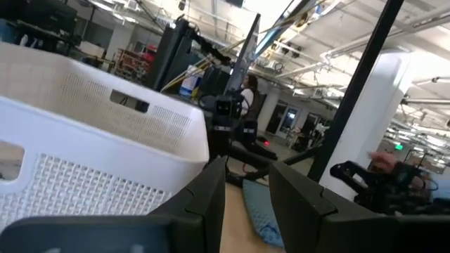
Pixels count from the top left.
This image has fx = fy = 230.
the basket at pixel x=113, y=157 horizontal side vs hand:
Left.
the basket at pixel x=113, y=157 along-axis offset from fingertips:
3.0 cm.
